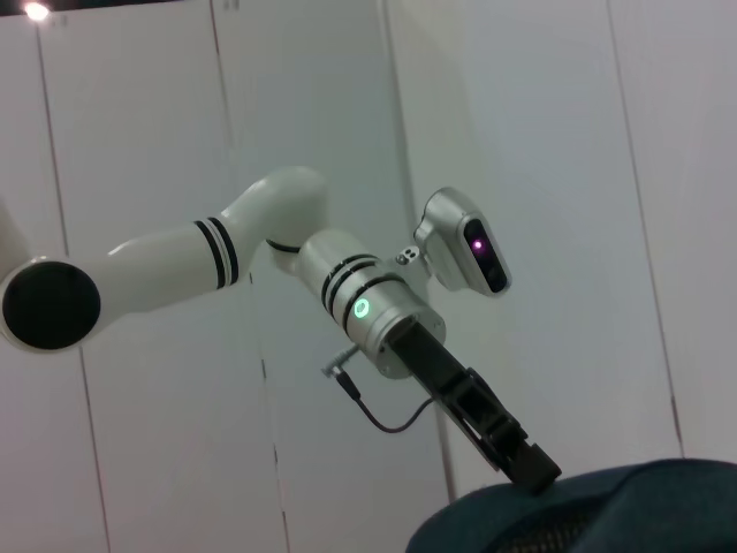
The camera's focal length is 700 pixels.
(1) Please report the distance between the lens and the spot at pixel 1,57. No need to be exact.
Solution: 1.4 m
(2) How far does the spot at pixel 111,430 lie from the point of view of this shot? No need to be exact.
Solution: 1.4 m
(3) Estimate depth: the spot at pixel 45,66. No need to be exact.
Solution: 1.4 m
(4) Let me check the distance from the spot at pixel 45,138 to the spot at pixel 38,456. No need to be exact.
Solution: 0.6 m
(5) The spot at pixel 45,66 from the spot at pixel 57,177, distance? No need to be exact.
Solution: 0.2 m
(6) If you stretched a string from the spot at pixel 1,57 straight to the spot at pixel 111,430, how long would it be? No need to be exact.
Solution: 0.8 m
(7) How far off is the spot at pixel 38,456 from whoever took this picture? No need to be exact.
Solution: 1.3 m
